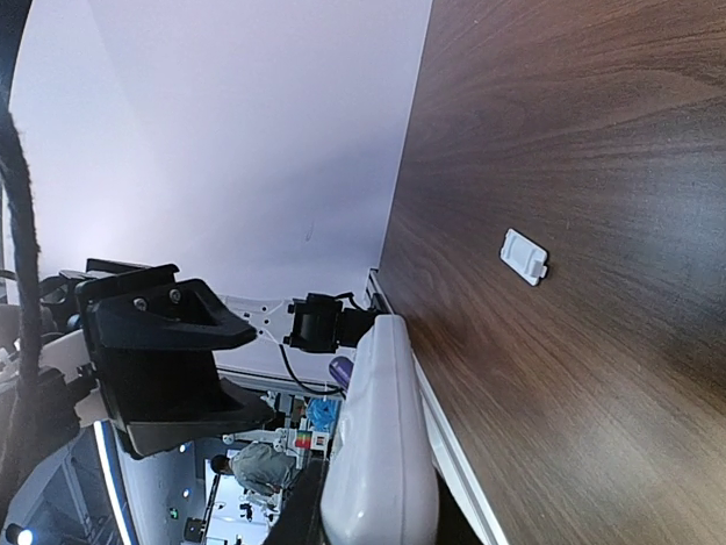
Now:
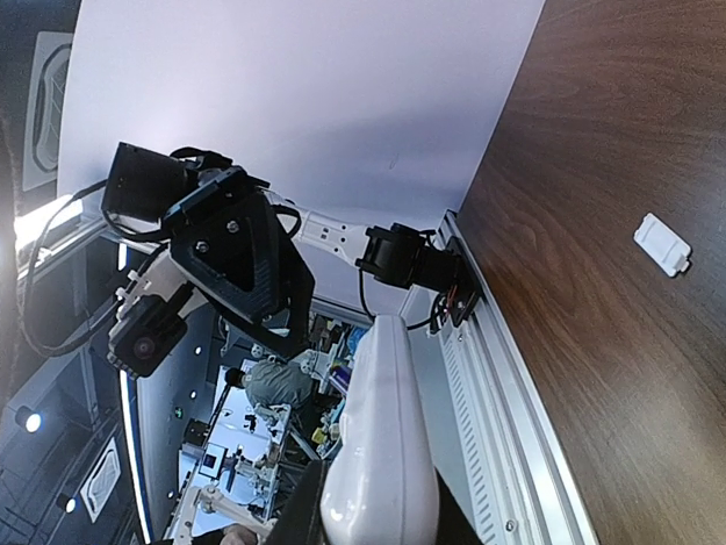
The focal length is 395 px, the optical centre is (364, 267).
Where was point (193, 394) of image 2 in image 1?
[185, 493]
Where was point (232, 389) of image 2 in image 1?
[222, 479]
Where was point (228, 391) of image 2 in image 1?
[217, 482]
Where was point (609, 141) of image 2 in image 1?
[475, 169]
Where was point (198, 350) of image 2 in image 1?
[182, 448]
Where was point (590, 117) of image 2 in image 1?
[460, 151]
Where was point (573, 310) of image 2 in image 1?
[465, 341]
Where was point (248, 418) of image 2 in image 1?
[243, 508]
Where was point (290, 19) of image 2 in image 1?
[193, 114]
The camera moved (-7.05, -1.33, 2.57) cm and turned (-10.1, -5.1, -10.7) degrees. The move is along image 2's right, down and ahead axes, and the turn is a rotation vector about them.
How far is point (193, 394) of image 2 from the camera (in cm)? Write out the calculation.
Same point in image 1: (185, 493)
Lens distortion: too large to triangulate
Depth by eye ≈ 445.6 cm
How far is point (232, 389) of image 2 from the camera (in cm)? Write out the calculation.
Same point in image 1: (222, 479)
Lens distortion: too large to triangulate
Depth by eye ≈ 403.7 cm
